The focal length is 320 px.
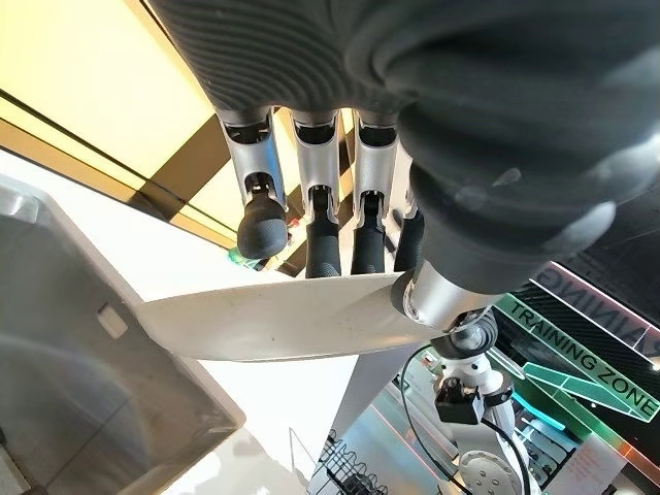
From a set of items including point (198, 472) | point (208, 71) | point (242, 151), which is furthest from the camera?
point (198, 472)

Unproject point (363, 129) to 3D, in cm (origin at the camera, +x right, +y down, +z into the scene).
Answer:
(1.1, -5.2, 12.3)

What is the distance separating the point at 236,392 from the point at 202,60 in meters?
0.43

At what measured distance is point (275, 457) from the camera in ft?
1.27

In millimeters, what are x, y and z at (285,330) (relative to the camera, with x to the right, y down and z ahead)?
(-18, 24, 120)

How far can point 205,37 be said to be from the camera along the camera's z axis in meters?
0.06

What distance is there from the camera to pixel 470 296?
0.09m

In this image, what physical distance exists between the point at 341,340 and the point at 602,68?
10.2 cm

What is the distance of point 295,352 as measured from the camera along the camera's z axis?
0.12 m

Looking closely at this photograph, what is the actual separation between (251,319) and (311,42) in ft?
0.29

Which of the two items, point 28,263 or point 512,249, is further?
point 28,263

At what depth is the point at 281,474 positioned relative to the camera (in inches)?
14.53

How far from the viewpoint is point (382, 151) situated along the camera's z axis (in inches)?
5.11

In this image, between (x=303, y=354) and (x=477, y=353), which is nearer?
(x=303, y=354)

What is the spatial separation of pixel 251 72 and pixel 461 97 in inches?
1.90

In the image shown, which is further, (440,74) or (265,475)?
(265,475)

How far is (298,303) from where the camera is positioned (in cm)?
11.8

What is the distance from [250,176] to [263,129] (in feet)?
0.06

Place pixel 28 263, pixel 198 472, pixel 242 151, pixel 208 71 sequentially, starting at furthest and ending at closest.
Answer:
pixel 28 263 > pixel 198 472 > pixel 242 151 > pixel 208 71

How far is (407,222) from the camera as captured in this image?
0.485ft

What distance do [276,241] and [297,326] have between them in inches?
1.30

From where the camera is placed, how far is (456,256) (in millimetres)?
74

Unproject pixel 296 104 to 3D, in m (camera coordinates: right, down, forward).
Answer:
(-0.010, -0.042, 0.085)
